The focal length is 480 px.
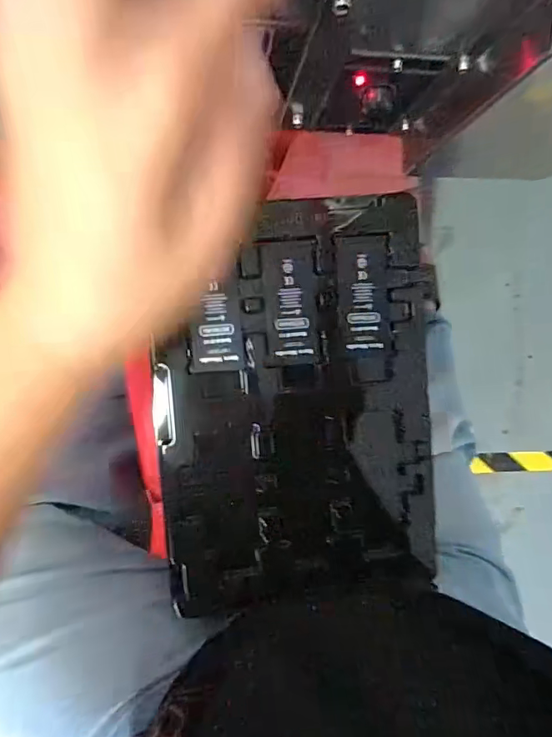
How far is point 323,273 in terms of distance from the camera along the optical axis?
15.60 inches

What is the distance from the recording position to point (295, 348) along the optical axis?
398 millimetres

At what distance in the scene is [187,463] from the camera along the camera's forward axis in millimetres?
397

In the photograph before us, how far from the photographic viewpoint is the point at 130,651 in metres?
0.418

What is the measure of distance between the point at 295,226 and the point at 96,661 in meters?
0.404

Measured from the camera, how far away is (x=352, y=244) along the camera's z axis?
0.399 metres

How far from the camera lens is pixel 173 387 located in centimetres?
38.7

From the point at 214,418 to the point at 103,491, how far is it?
183 mm

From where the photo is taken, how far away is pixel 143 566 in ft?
1.462

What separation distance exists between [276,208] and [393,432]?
20.9 centimetres

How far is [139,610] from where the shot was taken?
1.412 ft

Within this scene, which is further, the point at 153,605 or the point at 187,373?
the point at 153,605

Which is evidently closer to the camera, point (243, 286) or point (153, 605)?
point (243, 286)

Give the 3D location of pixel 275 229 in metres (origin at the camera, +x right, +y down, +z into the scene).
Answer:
(0.000, -0.111, 0.381)

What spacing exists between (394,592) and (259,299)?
253 millimetres

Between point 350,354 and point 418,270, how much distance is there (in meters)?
0.091

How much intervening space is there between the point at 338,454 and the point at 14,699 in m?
0.331

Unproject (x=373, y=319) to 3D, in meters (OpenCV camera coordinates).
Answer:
(0.081, -0.041, 0.406)

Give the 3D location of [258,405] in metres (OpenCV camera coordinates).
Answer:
(-0.014, 0.030, 0.398)

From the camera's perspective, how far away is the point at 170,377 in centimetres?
38.6
